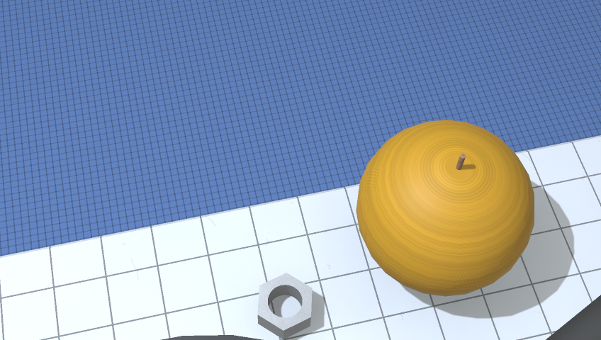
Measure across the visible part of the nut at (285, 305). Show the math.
Actual size ≈ 2.6 cm
Endpoints: (258, 304), (311, 307)
Size in the image = √((311 - 258)² + (307 - 304)²) = 53 px
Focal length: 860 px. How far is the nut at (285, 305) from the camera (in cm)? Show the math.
Depth = focal length · actual size / size in the image = 860 · 2.6 / 53 = 42.2 cm
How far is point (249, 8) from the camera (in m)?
1.496
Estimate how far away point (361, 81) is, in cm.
142.5
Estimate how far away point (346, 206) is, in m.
0.456
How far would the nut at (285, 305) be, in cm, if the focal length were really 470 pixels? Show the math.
Depth = focal length · actual size / size in the image = 470 · 2.6 / 53 = 23.1 cm
